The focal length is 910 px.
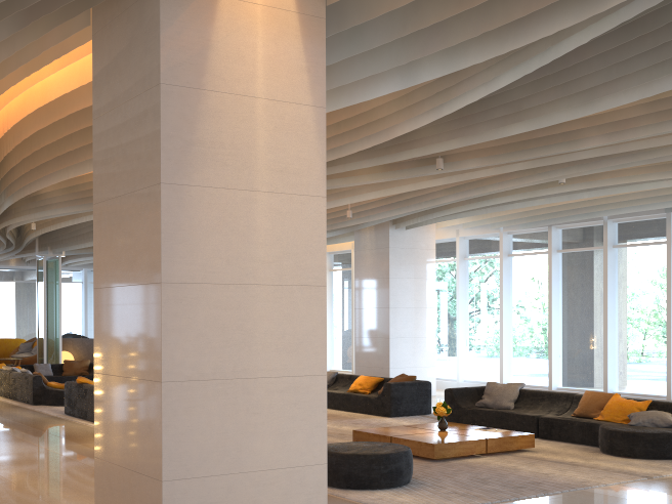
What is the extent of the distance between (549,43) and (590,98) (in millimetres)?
1801

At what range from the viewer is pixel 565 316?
1832 cm

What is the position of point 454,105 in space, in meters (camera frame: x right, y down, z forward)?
(1.06, -1.31, 8.28)

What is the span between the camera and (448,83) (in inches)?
319

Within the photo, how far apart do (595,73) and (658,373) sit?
9.84m

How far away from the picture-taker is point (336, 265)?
25153mm

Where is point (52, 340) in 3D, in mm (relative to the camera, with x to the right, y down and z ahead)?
(-7925, 2474, 25149)

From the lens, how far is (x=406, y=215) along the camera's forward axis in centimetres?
1800

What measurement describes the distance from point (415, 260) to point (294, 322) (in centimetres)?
1316

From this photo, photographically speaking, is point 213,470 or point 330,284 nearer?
point 213,470

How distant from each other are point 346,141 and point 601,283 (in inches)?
362

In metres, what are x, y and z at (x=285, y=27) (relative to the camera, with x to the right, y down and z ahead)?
(-0.35, -1.53, 6.33)

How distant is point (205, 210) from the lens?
5895 mm

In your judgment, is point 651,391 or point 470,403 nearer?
point 470,403

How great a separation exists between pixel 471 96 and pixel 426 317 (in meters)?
11.7

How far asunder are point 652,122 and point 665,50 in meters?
2.05

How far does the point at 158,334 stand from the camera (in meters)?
5.70

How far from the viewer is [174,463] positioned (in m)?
5.65

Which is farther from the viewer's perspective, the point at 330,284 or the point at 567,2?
the point at 330,284

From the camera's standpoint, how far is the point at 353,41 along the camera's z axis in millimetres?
7125

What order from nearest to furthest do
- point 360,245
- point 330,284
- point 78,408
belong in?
1. point 78,408
2. point 360,245
3. point 330,284

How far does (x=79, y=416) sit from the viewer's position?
14.7 m

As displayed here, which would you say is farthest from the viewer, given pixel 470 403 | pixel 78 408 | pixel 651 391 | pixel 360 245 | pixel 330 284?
pixel 330 284
